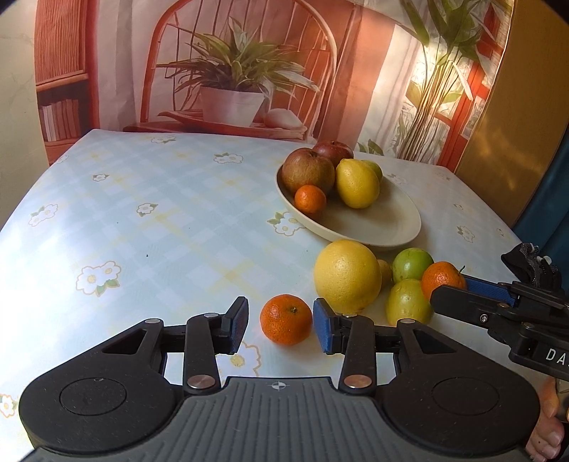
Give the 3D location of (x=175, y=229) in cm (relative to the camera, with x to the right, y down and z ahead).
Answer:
(-10.5, -1.0, 25.6)

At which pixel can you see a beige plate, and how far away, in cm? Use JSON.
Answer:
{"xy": [373, 227], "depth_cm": 31.2}

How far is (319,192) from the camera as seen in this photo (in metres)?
0.277

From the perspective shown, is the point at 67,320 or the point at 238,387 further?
the point at 67,320

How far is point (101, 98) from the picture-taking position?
17.20 inches

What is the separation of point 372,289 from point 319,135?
1.661 feet

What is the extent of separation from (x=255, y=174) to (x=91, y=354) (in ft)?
1.078

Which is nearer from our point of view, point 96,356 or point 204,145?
point 96,356

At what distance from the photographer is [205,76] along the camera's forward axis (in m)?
0.466

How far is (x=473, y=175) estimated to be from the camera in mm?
683

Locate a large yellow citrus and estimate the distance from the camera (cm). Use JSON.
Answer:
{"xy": [346, 275], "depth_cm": 19.0}

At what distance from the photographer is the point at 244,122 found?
547 mm

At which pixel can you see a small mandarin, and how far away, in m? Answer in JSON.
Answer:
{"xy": [309, 199], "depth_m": 0.272}

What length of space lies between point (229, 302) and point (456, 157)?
2.705 ft

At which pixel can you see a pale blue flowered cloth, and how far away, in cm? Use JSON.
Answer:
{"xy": [142, 220], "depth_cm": 25.6}

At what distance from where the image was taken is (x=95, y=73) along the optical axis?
389 mm

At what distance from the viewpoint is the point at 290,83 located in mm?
499

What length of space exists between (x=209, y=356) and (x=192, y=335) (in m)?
0.016

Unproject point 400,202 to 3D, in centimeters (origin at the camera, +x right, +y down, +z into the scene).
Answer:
(17.3, -5.4, 34.9)

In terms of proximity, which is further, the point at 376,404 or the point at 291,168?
the point at 291,168

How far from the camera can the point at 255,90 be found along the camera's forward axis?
502 millimetres

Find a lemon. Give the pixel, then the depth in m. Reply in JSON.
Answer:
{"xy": [357, 183], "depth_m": 0.296}
